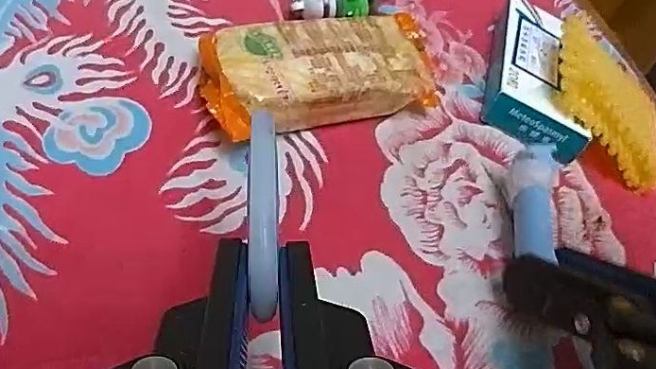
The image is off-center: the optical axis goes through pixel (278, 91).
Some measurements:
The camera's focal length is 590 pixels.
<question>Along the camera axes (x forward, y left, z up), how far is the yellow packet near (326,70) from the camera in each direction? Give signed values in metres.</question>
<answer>(0.213, -0.021, 0.013)</answer>
